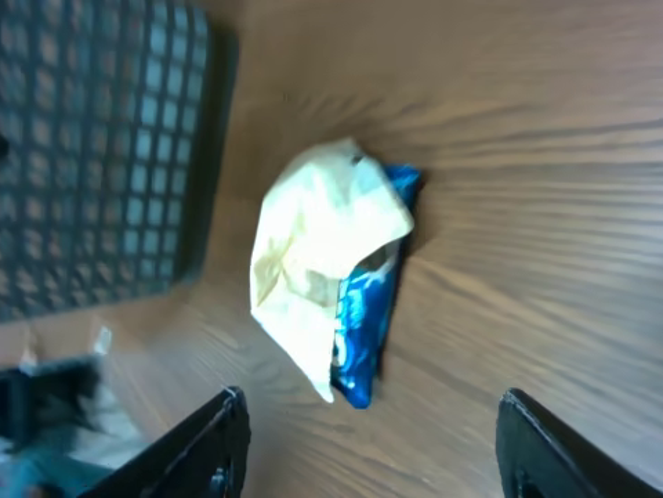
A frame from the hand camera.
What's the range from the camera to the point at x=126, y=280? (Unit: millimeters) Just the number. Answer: 533
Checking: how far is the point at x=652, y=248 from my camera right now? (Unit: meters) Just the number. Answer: 0.225
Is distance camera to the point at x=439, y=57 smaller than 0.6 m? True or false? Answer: true
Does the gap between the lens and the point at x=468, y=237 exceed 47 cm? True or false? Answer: false
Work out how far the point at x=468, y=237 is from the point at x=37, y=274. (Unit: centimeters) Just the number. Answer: 41.9
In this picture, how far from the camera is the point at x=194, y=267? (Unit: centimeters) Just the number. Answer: 59.9
